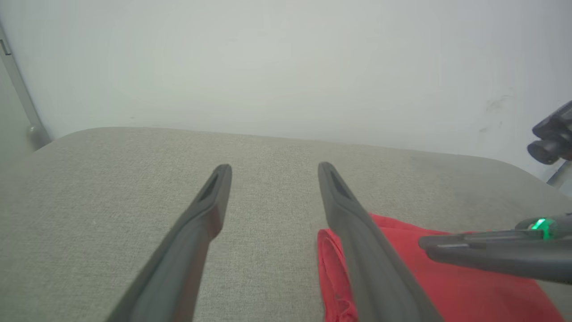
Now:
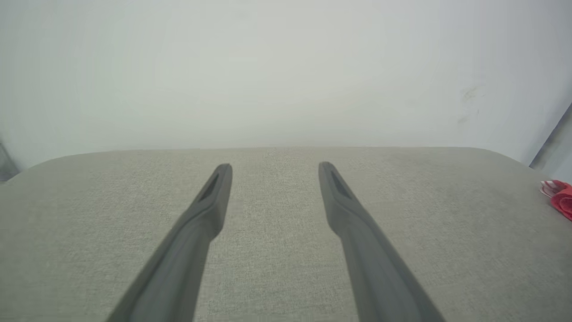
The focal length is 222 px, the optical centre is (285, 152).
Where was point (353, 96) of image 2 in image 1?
[378, 96]
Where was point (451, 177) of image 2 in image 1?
[470, 184]
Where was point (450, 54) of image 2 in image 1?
[480, 62]
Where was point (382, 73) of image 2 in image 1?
[410, 75]
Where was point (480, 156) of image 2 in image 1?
[500, 167]
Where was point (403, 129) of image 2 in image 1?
[424, 134]
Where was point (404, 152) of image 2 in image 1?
[424, 155]
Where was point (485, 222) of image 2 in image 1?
[501, 230]
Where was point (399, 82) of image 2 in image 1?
[425, 85]
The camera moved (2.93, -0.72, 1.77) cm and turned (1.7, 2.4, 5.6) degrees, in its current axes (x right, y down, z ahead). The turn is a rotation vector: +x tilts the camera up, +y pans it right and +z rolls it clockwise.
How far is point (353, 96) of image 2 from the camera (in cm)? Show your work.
Same point in image 1: (378, 96)
Lens distortion: small
With the camera's turn undone = (378, 96) rotated by (-1.7, -2.4, -5.6) degrees = (361, 96)
Shift in x = 361 − 353 = 8 px, too small to triangulate
Estimated depth ≈ 63.5 cm
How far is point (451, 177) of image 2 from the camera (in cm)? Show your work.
Same point in image 1: (470, 184)
Lens distortion: small
With the camera's turn undone = (470, 184) rotated by (-1.7, -2.4, -5.6) degrees = (458, 172)
Shift in x = 458 − 451 = 7 px, too small to triangulate
Estimated depth ≈ 40.1 cm
